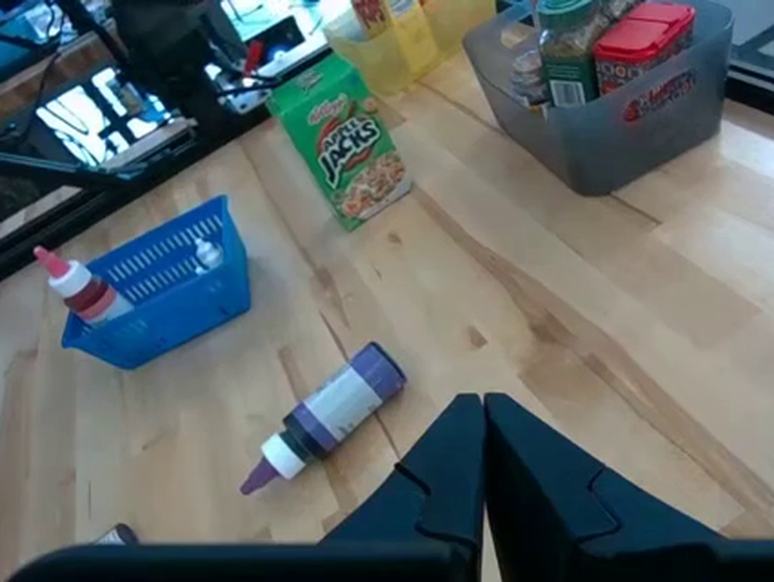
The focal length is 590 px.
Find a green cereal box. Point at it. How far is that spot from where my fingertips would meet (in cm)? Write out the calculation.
Where the fingertips would meet: pixel (497, 428), depth ~ 10.9 cm
Green cereal box: pixel (340, 140), depth ~ 47.2 cm
Ahead = object depth - fingertip depth = 47.2 - 10.9 = 36.3 cm
Right of the fingertips ~ -9.1 cm
Down from the fingertips ~ -16.9 cm
Total distance = sqrt(ahead**2 + right**2 + down**2) = sqrt(36.3**2 + (-9.1)**2 + (-16.9)**2) = 41.1 cm
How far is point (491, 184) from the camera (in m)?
0.496
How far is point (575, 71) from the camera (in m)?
0.434
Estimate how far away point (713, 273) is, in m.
0.360
